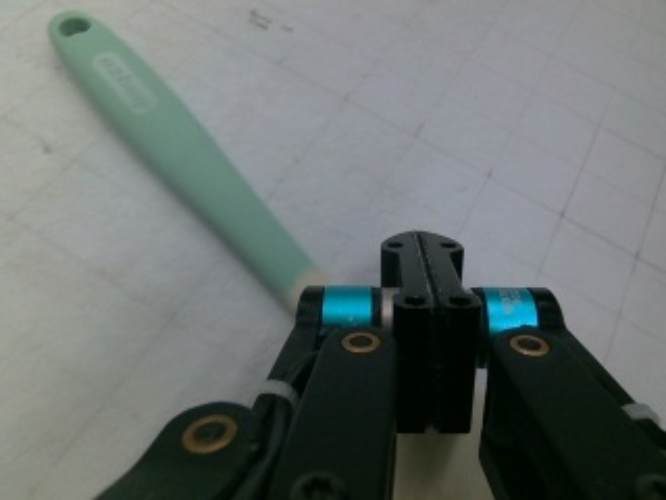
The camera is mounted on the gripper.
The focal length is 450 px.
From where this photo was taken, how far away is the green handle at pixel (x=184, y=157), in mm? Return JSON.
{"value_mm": 125}
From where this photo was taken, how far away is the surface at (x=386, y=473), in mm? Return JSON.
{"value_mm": 47}
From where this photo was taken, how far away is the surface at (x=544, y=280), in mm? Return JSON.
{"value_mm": 117}
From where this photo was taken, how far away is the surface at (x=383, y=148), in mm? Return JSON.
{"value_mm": 131}
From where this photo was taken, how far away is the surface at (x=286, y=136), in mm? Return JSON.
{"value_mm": 131}
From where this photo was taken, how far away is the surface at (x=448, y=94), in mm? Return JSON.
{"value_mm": 141}
